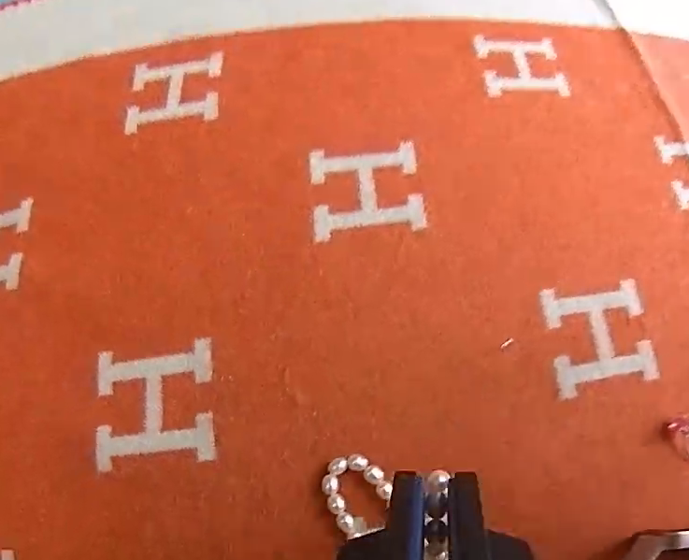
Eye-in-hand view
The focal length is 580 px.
Q: Under 40 centimeters from the camera, the point at (516, 160)?
A: No
B: Yes
A: B
Q: How far is the point at (492, 558) from me, looking through this camera?
A: 8.5 centimeters
B: 56.1 centimeters
C: 29.9 centimeters
D: 15.9 centimeters
A: A
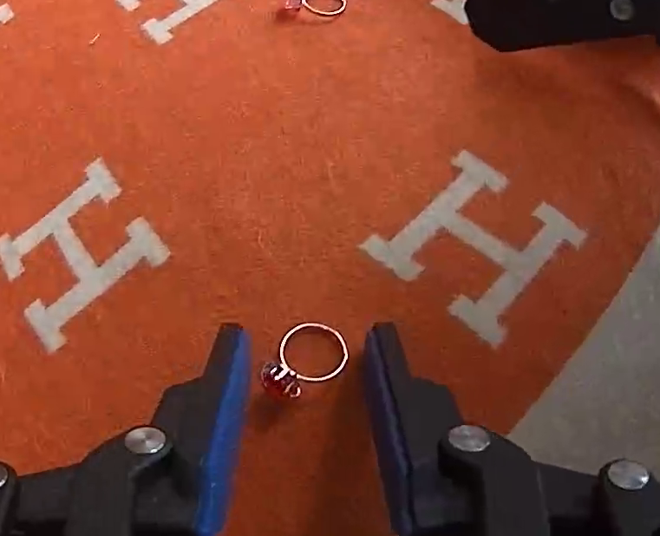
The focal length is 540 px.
Q: Under 30 centimeters from the camera, the point at (622, 373)?
A: Yes
B: No
A: A
Q: How far is the point at (229, 360) from me, looking through this camera?
A: 10.7 centimeters
B: 20.8 centimeters
A: A
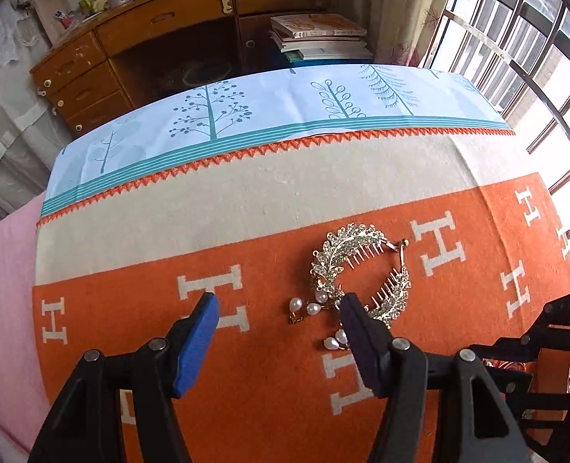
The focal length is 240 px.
Q: Under 24 centimeters from the camera, the point at (274, 323)?
A: No
B: Yes
A: B
Q: How far is the point at (288, 399) from me, looking through this camera?
A: 5.9 centimeters
B: 12.6 centimeters
A: B
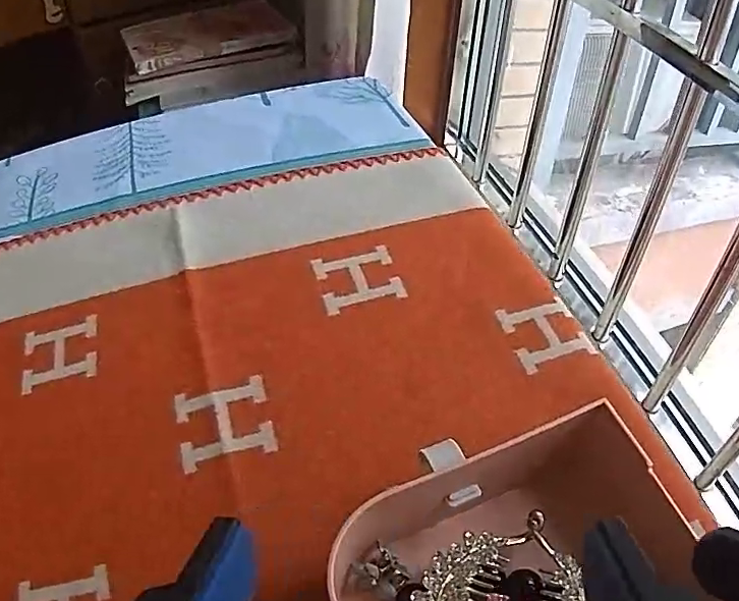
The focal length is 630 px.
Q: Under 100 centimeters from the camera, the point at (340, 86)?
A: Yes
B: No
A: A
Q: How far is the point at (638, 200) from me, looking through this camera?
A: 126.2 centimeters
B: 71.4 centimeters
A: B
